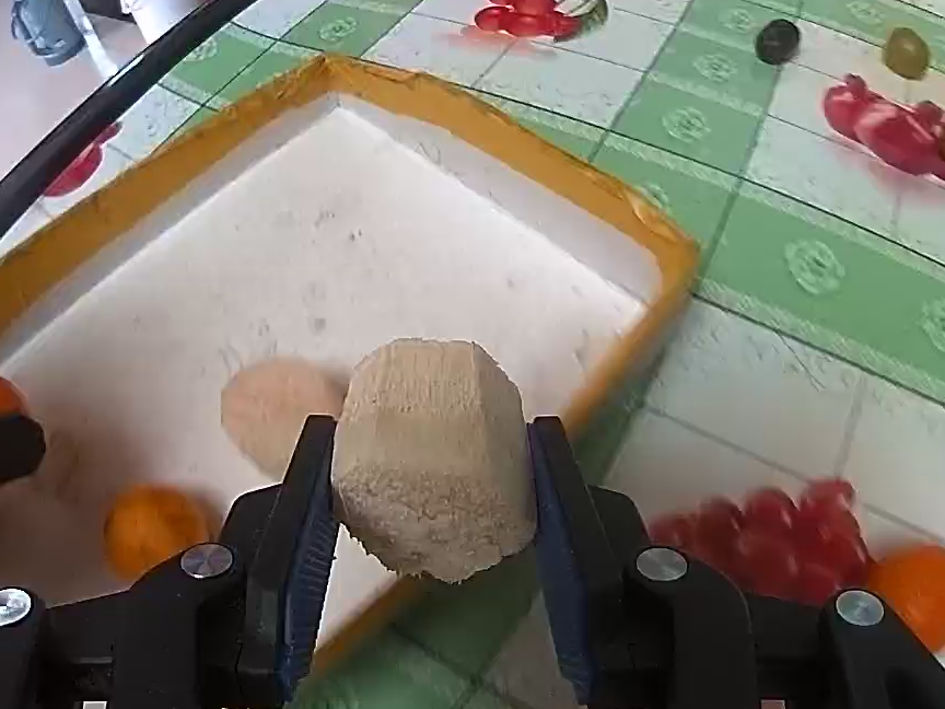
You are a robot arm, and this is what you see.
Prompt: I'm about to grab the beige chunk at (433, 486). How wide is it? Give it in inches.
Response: roughly 1.2 in

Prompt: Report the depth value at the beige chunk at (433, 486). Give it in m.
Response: roughly 0.098 m

